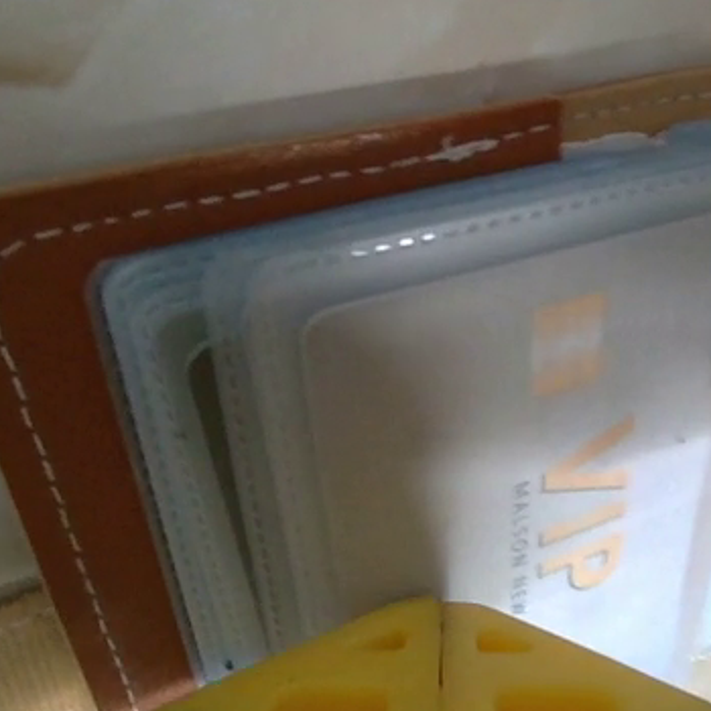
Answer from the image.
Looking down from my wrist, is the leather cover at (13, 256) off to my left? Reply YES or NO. YES
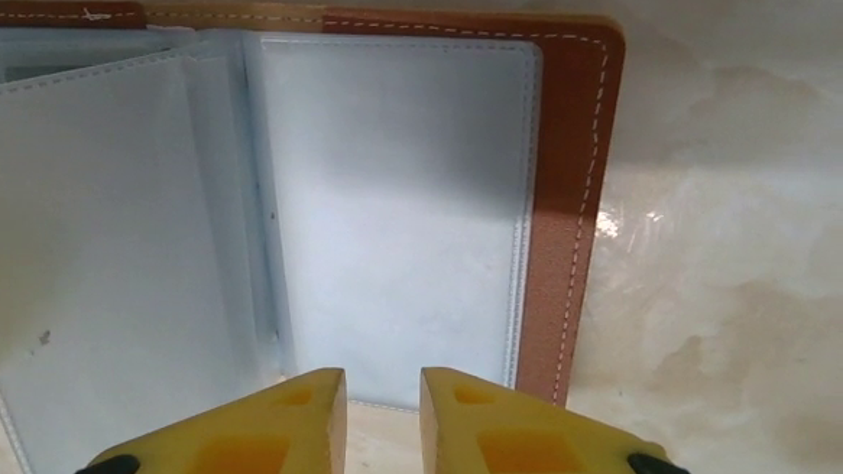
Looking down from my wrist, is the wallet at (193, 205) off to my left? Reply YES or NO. YES
